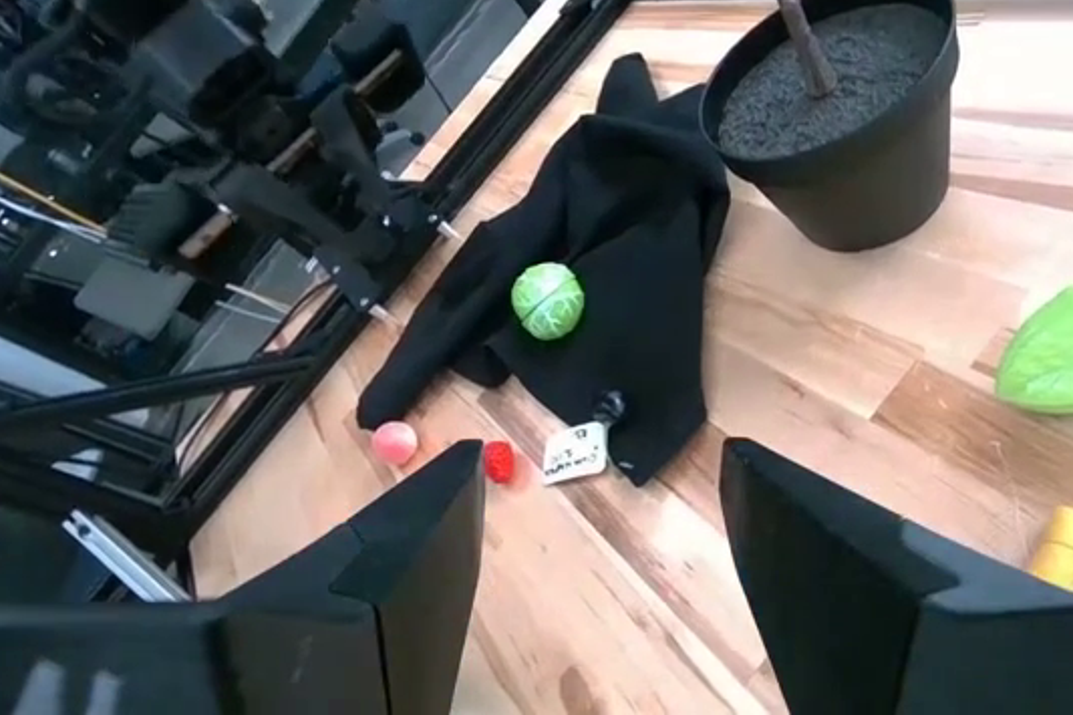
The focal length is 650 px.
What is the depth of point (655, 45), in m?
0.608
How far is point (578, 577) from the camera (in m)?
0.366
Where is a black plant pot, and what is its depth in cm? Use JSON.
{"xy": [856, 190], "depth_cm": 31.1}
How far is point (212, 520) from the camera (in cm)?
66.2
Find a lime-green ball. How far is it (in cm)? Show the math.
Location: (548, 301)
Endpoints: (532, 267), (565, 333)
Apparent size = √((565 − 532)² + (333 − 267)²) = 74 px
Real size ≈ 5.2 cm
Depth = focal length × real size ÷ apparent size = 650 × 5.2 ÷ 74 = 45.7 cm
